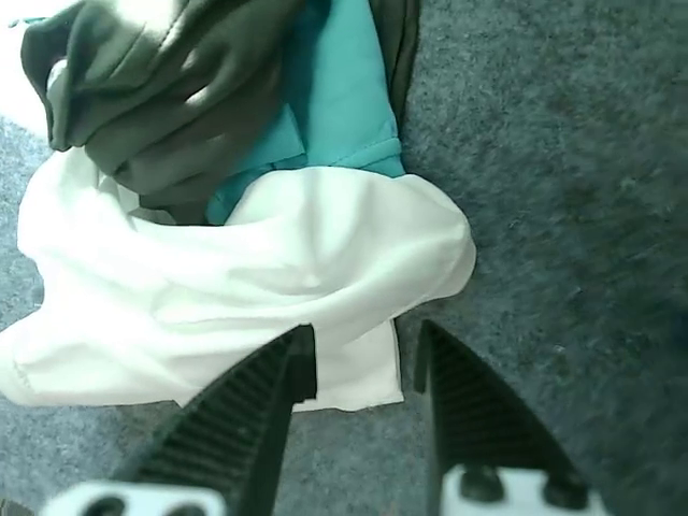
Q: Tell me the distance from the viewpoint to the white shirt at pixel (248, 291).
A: approximately 7.3 in
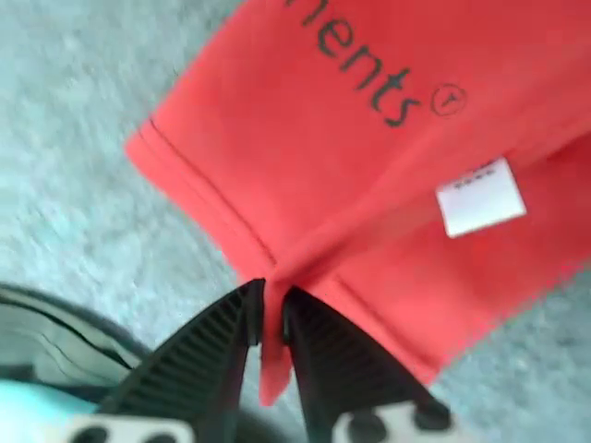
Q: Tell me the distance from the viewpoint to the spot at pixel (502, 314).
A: approximately 6.4 in
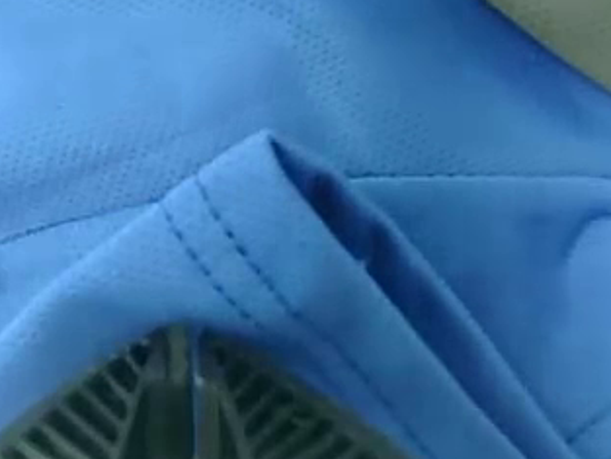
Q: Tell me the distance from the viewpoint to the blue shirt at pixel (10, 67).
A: approximately 5.1 in
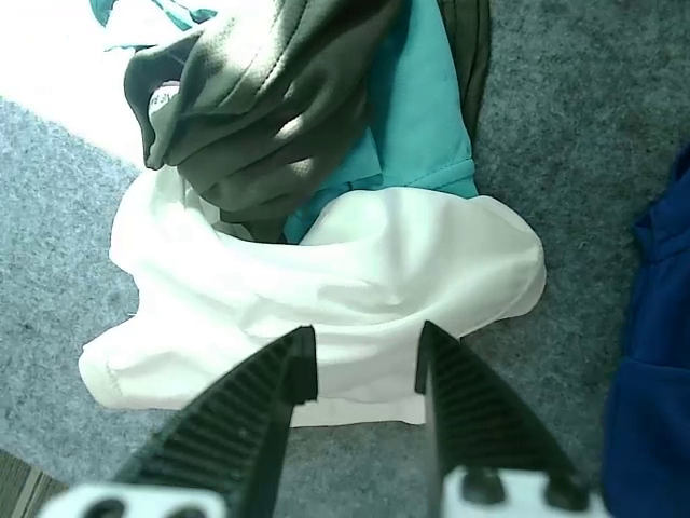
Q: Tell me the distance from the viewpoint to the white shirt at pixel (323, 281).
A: approximately 7.5 in
